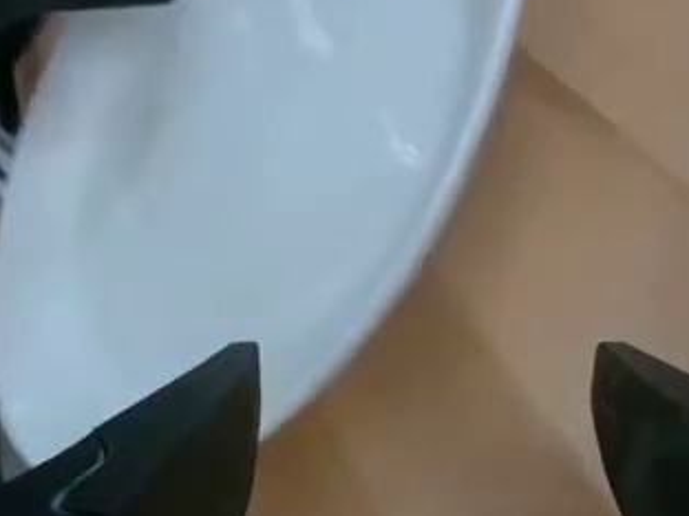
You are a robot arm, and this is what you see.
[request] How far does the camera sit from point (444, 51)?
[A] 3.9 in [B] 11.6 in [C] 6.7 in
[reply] C
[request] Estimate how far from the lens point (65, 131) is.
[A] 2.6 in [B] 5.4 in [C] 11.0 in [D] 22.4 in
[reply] C
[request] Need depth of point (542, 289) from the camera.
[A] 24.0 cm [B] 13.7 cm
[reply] B
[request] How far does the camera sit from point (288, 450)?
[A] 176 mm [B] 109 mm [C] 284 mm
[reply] A
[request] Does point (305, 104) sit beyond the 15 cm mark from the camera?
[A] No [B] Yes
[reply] B
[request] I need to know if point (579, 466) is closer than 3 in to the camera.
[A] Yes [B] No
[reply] B
